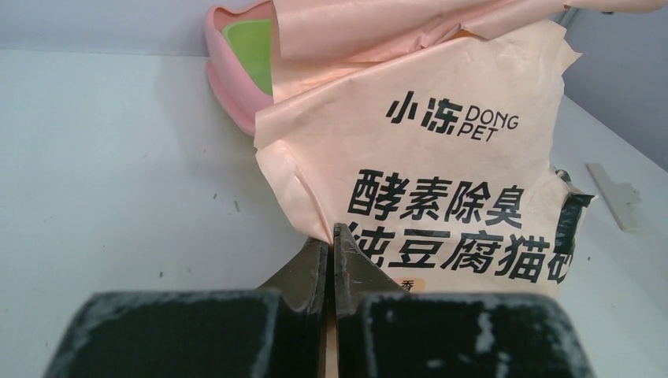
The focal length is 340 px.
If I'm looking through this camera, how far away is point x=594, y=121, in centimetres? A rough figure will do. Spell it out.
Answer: Seventy-one centimetres
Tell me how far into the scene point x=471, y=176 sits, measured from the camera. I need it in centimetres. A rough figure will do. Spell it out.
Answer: Fifteen centimetres
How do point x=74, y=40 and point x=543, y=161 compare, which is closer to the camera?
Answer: Point x=543, y=161
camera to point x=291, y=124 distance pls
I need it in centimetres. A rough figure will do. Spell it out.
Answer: Eleven centimetres
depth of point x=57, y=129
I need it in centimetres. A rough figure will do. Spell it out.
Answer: Forty centimetres
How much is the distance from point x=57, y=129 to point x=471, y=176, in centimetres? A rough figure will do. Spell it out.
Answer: Forty-seven centimetres
